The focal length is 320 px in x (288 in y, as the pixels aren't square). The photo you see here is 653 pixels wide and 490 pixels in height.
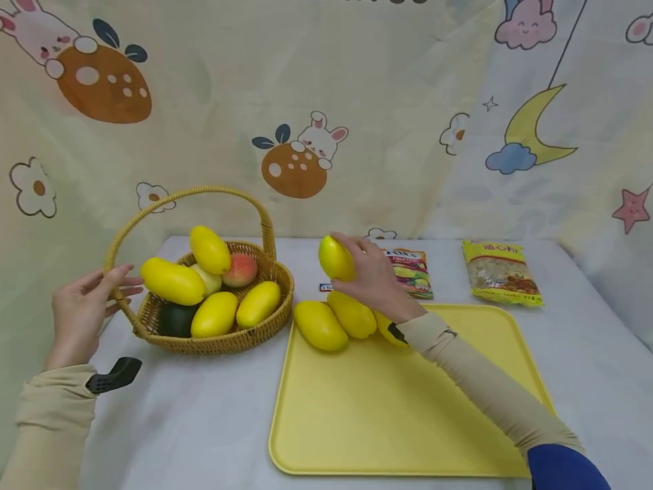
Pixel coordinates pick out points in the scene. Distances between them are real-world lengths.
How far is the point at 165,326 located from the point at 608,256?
891 millimetres

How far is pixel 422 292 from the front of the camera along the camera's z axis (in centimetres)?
63.9

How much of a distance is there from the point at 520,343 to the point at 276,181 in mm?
579

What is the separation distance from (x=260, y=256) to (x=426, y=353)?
0.394m

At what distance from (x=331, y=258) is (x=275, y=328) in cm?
18.8

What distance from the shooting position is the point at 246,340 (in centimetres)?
54.0

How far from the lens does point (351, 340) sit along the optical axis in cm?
56.3

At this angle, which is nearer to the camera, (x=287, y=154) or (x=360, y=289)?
(x=360, y=289)

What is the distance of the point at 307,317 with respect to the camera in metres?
0.579

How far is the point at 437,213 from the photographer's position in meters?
0.742

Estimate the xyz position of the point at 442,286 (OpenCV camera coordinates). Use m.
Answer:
(0.251, 0.099, 0.662)

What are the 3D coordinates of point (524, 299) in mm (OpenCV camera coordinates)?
(400, 122, 604)

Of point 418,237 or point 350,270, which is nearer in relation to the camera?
point 350,270

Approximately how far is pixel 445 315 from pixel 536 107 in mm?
465

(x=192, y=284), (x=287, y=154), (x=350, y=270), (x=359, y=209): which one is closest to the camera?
(x=350, y=270)

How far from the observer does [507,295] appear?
607 mm

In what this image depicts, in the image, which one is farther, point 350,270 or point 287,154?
point 287,154

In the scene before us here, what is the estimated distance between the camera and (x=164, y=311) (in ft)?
1.885

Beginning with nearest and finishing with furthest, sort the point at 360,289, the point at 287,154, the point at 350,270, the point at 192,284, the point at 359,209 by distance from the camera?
the point at 360,289 < the point at 350,270 < the point at 192,284 < the point at 287,154 < the point at 359,209

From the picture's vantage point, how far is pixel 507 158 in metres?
0.628

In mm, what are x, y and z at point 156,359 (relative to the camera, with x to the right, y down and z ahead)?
(-289, 218, 579)

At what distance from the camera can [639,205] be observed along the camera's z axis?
0.566m

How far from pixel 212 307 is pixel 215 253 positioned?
10.5 cm
